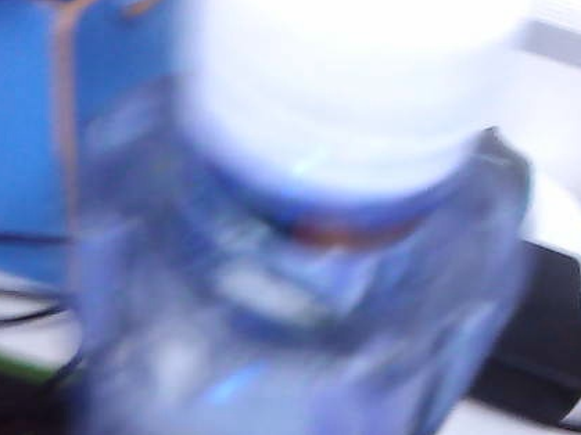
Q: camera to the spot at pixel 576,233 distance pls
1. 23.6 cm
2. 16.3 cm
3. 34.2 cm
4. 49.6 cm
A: 3
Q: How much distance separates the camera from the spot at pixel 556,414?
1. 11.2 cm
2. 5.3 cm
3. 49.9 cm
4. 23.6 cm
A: 4
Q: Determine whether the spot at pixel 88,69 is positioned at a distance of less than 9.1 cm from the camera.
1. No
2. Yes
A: 1
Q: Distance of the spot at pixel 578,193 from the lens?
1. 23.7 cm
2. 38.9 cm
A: 2
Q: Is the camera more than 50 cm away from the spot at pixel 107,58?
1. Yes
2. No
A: 2
